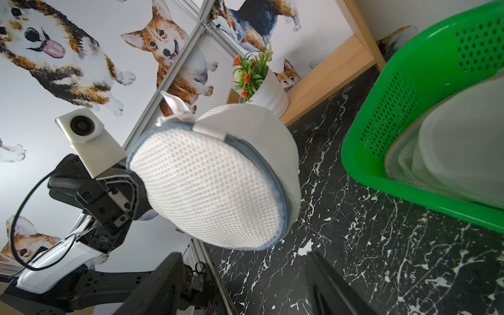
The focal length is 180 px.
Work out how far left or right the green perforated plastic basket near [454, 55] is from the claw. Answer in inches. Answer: Right by 13.0 inches
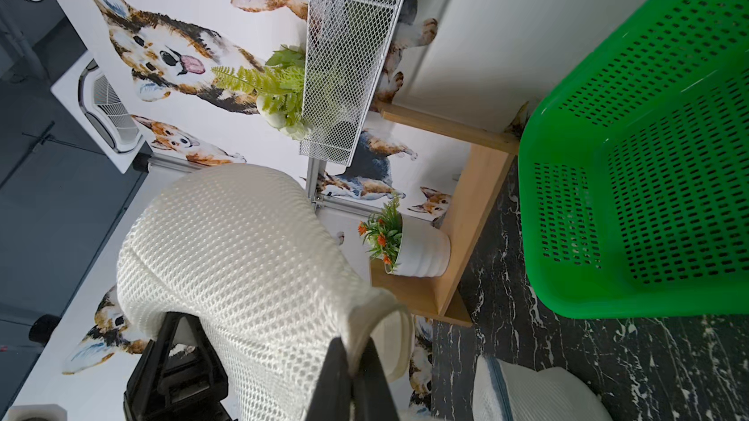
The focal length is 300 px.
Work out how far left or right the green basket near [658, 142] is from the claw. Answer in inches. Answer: Right by 13.8 inches
